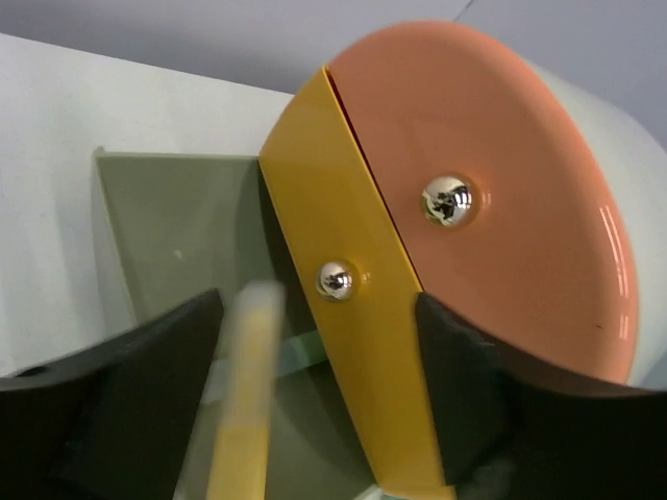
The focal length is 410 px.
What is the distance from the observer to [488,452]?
0.262 ft

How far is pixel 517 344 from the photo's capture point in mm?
150

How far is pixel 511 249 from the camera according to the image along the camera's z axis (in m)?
0.149

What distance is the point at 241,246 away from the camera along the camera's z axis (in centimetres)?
29.4

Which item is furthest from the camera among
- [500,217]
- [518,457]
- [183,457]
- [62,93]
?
[62,93]

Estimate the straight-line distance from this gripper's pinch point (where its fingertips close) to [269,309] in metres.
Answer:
0.040

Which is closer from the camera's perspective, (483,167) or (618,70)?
(483,167)

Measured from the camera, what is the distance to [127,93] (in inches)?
13.70

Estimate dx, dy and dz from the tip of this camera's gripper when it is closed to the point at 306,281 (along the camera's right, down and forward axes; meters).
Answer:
(-0.009, -0.002, 0.084)

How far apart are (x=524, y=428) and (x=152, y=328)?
0.087m

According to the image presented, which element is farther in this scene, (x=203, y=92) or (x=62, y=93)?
(x=203, y=92)

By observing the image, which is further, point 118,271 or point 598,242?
point 118,271

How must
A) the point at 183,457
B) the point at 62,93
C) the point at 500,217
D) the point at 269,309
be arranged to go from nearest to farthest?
the point at 183,457
the point at 500,217
the point at 269,309
the point at 62,93

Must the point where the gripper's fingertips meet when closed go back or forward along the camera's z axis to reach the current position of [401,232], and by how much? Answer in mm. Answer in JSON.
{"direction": "forward", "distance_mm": 33}

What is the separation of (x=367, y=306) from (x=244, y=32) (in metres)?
0.348

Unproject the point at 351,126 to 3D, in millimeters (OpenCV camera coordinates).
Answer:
(9, -64, 203)

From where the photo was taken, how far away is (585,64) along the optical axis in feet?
1.283

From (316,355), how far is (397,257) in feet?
0.427

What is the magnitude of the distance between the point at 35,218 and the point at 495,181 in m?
0.279

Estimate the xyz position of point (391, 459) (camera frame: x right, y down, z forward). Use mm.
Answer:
(29, 102, 203)

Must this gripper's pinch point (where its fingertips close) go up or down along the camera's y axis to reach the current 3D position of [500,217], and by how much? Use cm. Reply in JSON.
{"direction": "up", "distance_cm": 3.1}

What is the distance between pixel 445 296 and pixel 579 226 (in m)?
0.057

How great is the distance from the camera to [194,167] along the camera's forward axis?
0.245m

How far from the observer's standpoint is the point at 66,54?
1.088 ft

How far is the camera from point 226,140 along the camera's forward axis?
38.6cm

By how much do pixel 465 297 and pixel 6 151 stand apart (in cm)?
30.7

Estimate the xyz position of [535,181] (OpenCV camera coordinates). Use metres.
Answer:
(0.070, -0.026, 0.141)
